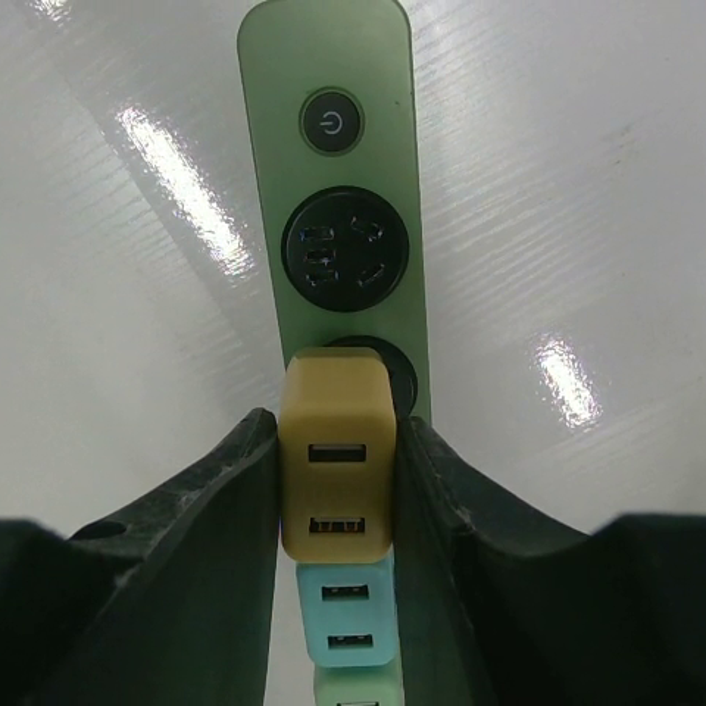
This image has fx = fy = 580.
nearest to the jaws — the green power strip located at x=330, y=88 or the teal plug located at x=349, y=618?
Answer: teal plug
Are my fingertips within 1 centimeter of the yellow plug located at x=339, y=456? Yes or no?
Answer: No.
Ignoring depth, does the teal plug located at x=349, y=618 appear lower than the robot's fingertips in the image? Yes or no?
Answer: Yes.
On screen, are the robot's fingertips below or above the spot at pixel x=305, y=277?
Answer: Below.
